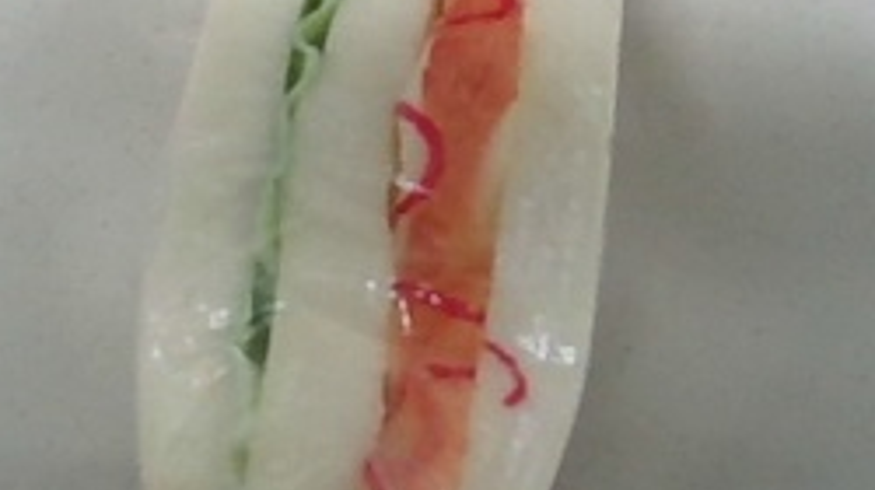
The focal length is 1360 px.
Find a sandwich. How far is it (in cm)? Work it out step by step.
Position in the image: (383, 302)
Edge pixels: (145, 297), (590, 349)
Size in the image = √((590 - 145)² + (349 - 297)²) = 448 px
Actual size ≈ 4.7 cm
Distance from the camera = focal length × actual size / size in the image = 1360 × 4.7 / 448 = 14.3 cm
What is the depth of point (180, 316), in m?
0.141
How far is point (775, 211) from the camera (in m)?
0.205
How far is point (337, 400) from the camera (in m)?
0.132
